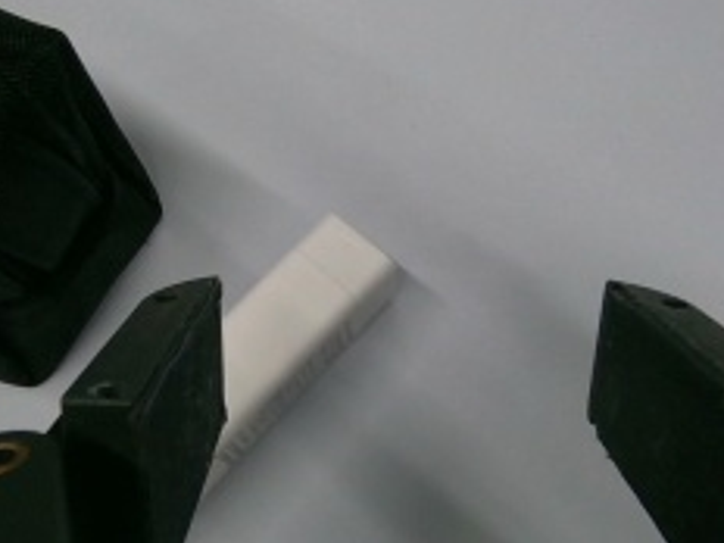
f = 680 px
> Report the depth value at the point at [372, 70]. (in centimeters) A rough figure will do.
About 18 centimeters.
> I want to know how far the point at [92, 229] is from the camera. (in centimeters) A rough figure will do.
About 14 centimeters.
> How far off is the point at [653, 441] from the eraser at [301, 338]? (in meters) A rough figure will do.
About 0.07 meters.
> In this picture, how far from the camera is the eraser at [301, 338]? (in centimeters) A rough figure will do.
About 14 centimeters.
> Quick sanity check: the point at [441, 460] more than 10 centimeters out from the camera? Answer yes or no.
Yes.
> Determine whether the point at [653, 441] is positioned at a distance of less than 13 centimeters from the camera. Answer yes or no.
Yes.
